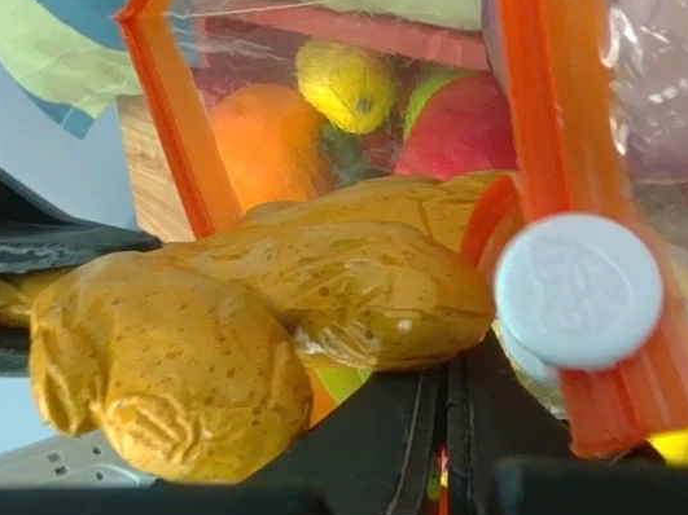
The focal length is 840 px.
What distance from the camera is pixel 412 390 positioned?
4.06 inches

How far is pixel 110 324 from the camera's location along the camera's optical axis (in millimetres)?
121

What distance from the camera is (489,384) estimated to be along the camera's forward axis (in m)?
0.103

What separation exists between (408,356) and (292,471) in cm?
3.3

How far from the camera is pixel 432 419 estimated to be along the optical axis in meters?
0.094

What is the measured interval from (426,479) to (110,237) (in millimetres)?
98

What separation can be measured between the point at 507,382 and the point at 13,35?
24.02 inches

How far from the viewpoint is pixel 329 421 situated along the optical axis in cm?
9.4

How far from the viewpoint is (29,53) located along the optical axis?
64.9 cm

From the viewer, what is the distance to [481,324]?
0.369 feet

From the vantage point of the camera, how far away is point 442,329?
10.9 cm

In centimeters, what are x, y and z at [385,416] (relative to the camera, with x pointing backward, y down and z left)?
(-9.5, 1.8, -0.5)

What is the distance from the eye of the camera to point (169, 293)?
0.122 metres

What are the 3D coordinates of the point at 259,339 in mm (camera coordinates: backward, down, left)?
(-115, 11, 11)

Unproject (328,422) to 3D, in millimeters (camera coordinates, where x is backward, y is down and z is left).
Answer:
(-94, 18, 1)
